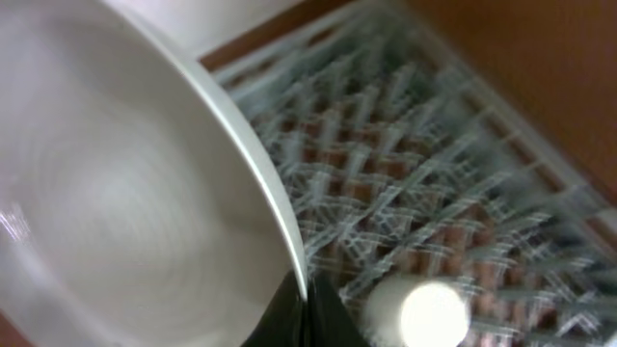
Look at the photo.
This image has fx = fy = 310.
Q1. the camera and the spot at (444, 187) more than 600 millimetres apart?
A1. nope

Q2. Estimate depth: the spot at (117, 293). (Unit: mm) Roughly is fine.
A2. 139 millimetres

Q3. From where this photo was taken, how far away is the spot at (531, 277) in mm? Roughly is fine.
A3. 372 millimetres

